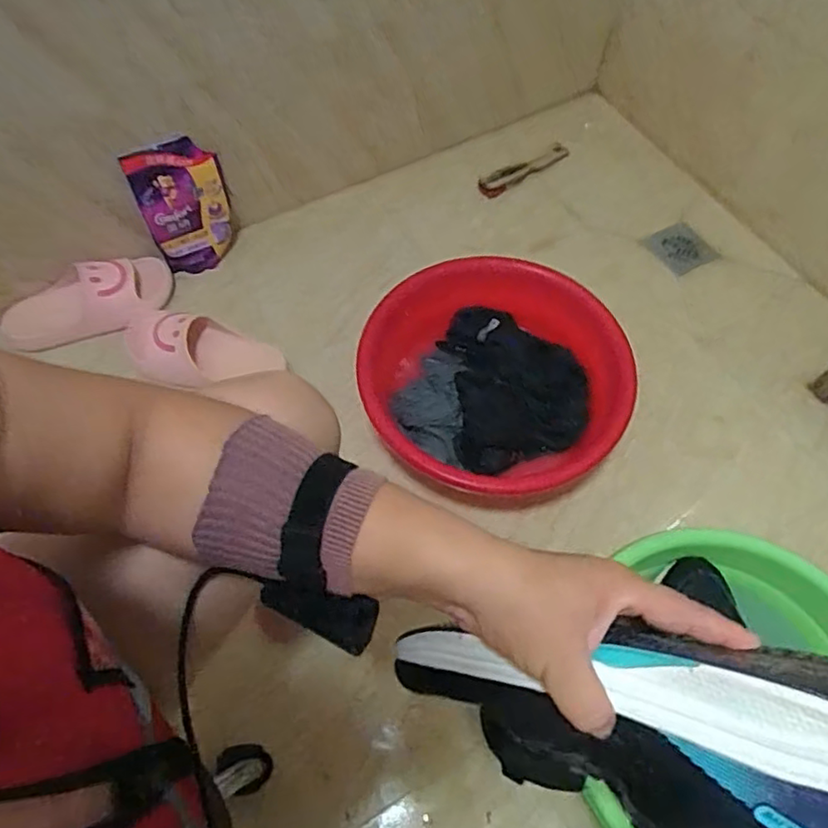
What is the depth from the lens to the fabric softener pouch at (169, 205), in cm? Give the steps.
Opposite edges: (160, 143), (215, 268)
Actual size across the view ≈ 21.9 cm
Size in the image = sqrt((215 - 160)^2 + (268 - 143)^2) = 137 px
Focal length ≈ 620 px
Distance from the camera = focal length * actual size / size in the image = 620 * 21.9 / 137 = 99.1 cm
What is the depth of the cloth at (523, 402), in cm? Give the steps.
Opposite edges: (494, 309), (494, 476)
Actual size across the view ≈ 25.1 cm
Size in the image = 476 - 309 = 167 px
Distance from the camera = focal length * actual size / size in the image = 620 * 25.1 / 167 = 93.2 cm
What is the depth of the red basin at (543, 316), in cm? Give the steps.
Opposite edges: (356, 379), (638, 379)
Actual size across the view ≈ 41.8 cm
Size in the image = 638 - 356 = 282 px
Distance from the camera = focal length * actual size / size in the image = 620 * 41.8 / 282 = 91.9 cm
